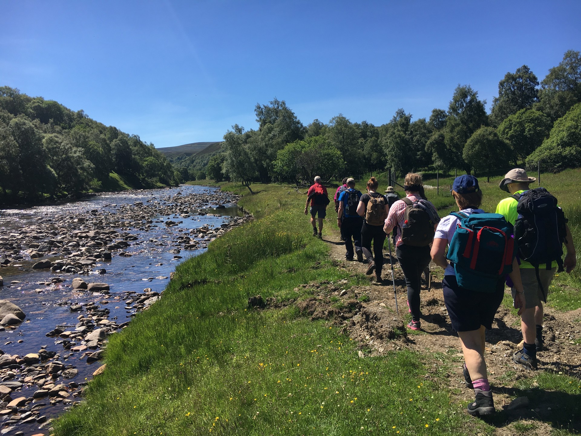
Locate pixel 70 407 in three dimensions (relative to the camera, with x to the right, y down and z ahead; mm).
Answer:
(-4463, 3837, 6852)

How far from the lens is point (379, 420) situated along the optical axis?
13.0 ft

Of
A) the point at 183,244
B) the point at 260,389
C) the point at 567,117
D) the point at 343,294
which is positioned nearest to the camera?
the point at 260,389

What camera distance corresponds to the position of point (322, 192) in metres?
13.9

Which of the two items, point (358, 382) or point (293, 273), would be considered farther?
point (293, 273)

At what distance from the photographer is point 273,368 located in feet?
18.7

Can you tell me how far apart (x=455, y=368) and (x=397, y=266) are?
5642 mm

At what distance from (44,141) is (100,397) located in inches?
2485

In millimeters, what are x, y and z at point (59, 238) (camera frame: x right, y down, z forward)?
(-16685, 1473, 24375)

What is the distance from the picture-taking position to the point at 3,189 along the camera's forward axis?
156 feet

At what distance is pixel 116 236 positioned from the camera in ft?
85.0

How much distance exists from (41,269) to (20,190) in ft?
146

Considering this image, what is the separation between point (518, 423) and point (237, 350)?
491 centimetres

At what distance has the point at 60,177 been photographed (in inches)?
2299

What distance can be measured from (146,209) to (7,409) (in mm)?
40864

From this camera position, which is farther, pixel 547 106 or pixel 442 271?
pixel 547 106

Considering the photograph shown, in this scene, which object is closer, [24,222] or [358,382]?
[358,382]

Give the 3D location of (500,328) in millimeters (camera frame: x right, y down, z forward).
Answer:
(3790, 1990, 6113)

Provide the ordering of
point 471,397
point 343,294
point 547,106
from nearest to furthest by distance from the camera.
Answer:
1. point 471,397
2. point 343,294
3. point 547,106

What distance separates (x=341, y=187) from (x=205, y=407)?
8159 mm

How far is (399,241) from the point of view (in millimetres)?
6383

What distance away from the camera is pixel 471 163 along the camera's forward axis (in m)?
61.2

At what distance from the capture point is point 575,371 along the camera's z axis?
4453 millimetres
